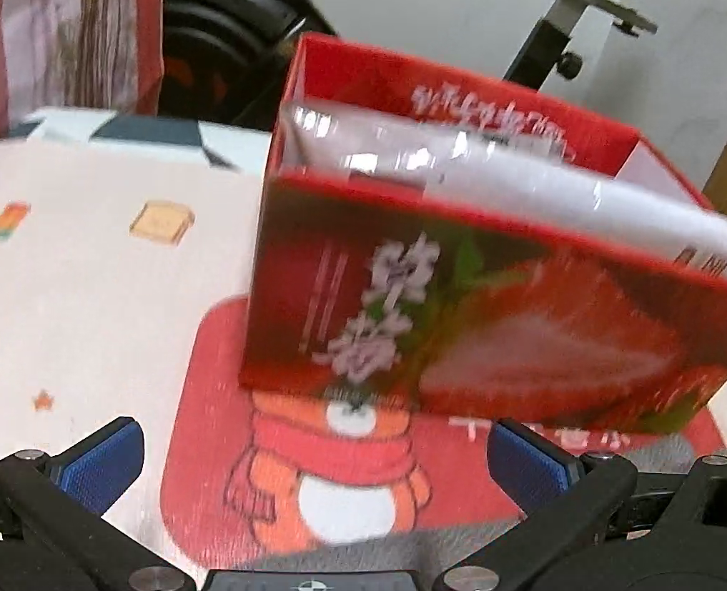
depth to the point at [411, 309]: 0.237 meters
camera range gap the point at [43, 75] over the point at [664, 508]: 0.358 meters
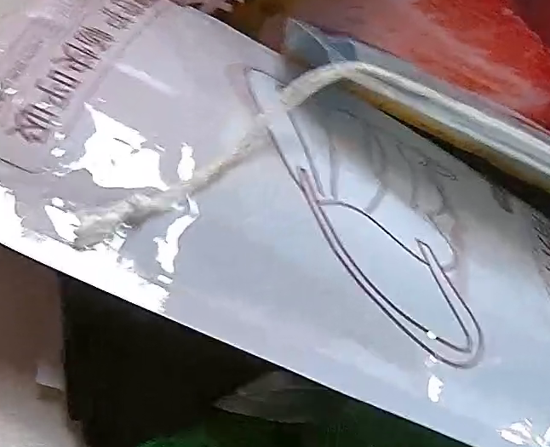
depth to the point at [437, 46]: 0.261 meters
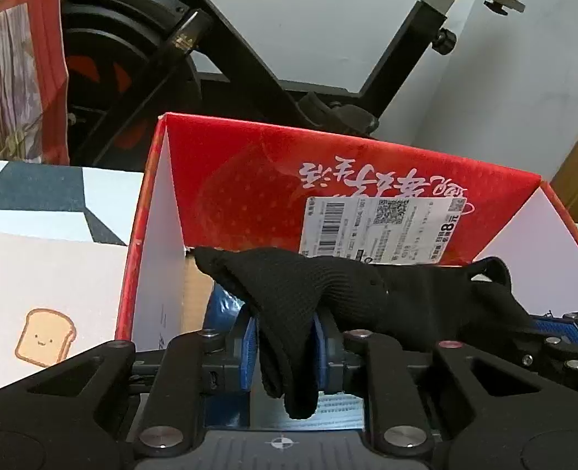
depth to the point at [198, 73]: 0.756 meters
